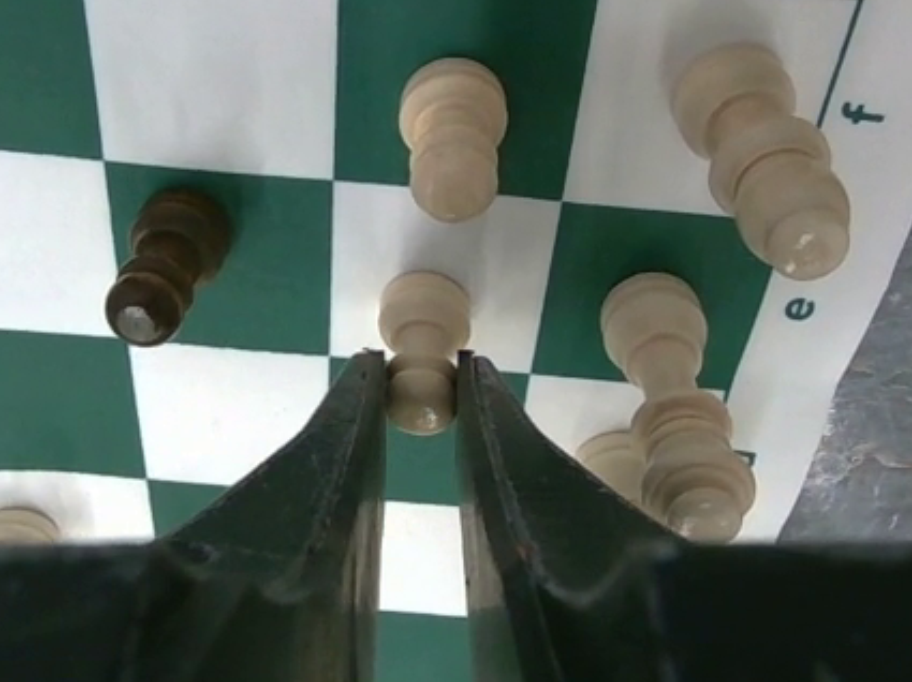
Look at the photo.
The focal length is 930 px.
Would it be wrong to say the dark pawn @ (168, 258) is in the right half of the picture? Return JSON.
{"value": "yes"}
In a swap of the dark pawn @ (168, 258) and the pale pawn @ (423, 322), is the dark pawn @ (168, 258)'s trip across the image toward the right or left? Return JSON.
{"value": "right"}
